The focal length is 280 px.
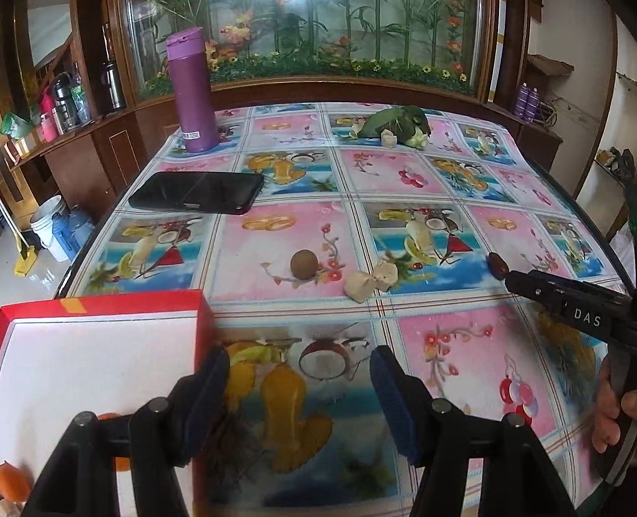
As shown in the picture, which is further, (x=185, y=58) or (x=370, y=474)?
(x=185, y=58)

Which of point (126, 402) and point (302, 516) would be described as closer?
point (302, 516)

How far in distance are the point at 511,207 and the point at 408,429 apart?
1.285ft

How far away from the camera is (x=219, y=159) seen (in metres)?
0.39

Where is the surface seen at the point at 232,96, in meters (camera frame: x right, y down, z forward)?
(-0.366, -0.734, 1.037)

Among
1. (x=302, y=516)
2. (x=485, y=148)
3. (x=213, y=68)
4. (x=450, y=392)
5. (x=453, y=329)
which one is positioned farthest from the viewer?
(x=213, y=68)

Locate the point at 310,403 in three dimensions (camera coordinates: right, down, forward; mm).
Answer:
(-4, 89, 154)

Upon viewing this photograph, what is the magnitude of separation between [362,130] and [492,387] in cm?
42.1

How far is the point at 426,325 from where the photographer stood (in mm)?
196

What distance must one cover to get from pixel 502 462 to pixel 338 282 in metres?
0.18

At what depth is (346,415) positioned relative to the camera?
0.488 ft

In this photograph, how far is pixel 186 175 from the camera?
322 mm

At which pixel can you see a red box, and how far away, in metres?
[92, 373], 0.135 metres

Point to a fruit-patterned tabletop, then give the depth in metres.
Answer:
[393, 185], 0.335 metres

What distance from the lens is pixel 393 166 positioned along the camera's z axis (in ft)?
1.23

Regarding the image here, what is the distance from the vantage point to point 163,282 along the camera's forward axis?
218mm

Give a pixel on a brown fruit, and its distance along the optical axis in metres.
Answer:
[304,264], 0.216 metres

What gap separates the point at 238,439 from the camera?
0.13 metres

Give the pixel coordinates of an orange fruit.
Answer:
(12, 481)

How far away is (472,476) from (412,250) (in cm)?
20.1

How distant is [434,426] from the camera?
6.7cm
